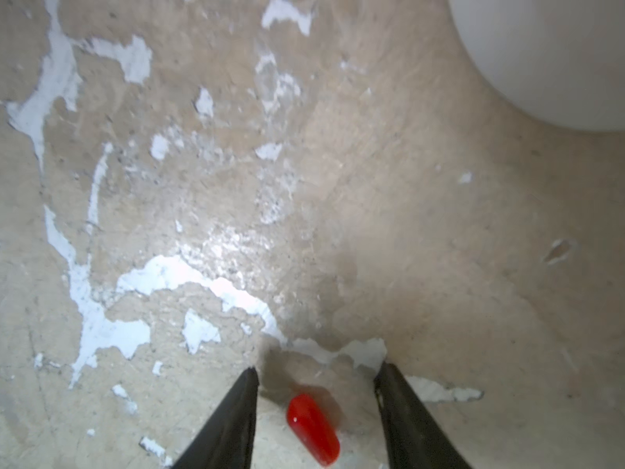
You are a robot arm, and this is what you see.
The surface at (552, 275) is at a depth of 8.6cm.
The loose sleeve at (313, 428) has a depth from the camera of 9.5cm.
From the lens, the surface at (502, 365) is about 9.2cm away.
In camera coordinates, the surface at (575, 454) has a depth of 9.4cm.
